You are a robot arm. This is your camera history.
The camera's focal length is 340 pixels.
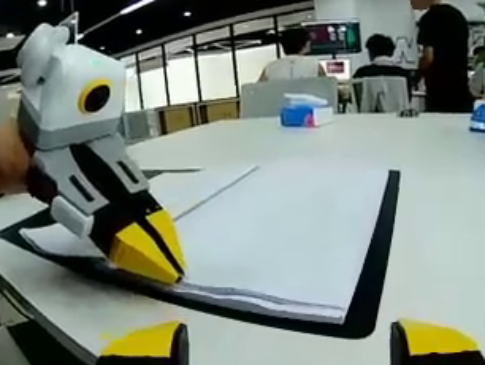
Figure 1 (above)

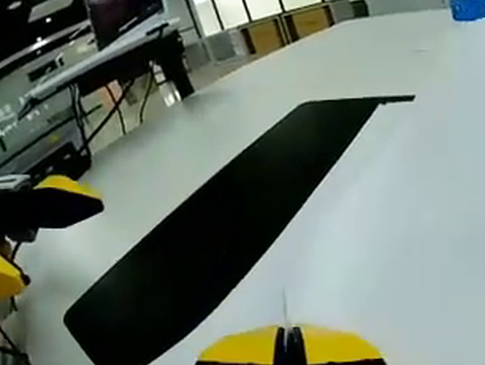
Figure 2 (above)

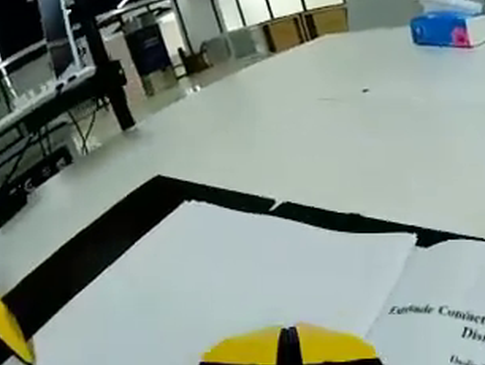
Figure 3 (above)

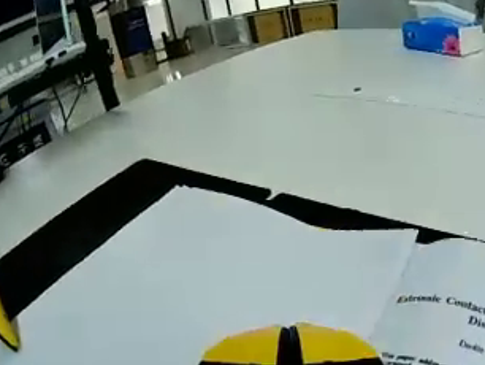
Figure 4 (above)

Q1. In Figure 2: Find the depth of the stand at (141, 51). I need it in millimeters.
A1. Looks like 470 millimeters.

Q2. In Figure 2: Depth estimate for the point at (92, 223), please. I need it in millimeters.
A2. It's 300 millimeters away.

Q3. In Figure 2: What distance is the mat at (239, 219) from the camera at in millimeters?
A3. Looks like 209 millimeters.

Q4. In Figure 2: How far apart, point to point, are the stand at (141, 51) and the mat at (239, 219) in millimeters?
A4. About 377 millimeters, straight-line.

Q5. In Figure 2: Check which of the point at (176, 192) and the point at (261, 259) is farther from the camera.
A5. Probably the point at (176, 192).

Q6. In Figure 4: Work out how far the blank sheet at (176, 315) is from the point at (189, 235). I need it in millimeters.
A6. Roughly 65 millimeters.

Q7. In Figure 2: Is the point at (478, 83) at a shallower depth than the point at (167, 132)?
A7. yep

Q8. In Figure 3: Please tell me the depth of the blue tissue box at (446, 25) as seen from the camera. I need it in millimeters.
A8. Estimated at 452 millimeters.

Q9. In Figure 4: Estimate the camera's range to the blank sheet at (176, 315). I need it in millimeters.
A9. I'd estimate 156 millimeters.

